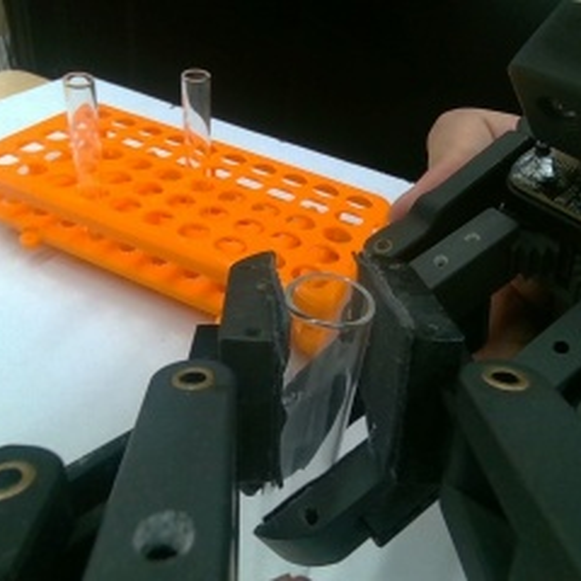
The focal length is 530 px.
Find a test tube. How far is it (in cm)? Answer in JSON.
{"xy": [81, 85], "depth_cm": 25.1}
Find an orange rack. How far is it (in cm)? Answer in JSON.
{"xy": [163, 221], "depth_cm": 29.2}
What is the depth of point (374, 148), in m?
1.048
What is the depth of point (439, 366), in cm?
7.9
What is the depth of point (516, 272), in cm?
13.3
